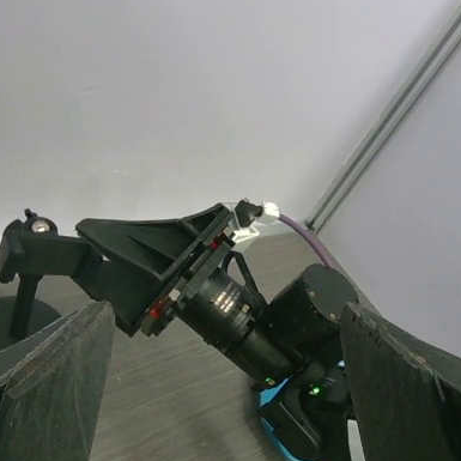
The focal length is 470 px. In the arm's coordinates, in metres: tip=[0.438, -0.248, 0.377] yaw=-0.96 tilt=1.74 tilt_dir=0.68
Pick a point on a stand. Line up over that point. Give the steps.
Stand: pixel (2, 321)
Where the gripper would land: below the image
Offset right in the image ≈ -0.113 m
Offset up in the image ≈ 0.228 m
Image right, in the arm's axes = (cos(yaw), sin(yaw)) = (cos(-0.96), sin(-0.96)) = (0.574, -0.819)
Image up, in the arm's axes = (-sin(yaw), cos(yaw)) = (0.819, 0.574)
Move = offset right · image right + offset up · image up = -0.113 · (0.574, -0.819) + 0.228 · (0.819, 0.574) = (0.122, 0.223) m
New position = tip + move = (0.438, -0.248) + (0.122, 0.223) = (0.560, -0.025) m
Length of the move = √(0.122² + 0.223²) = 0.254 m
Lined up before the move (within 0.02 m)? 0.254 ≥ 0.02, so no
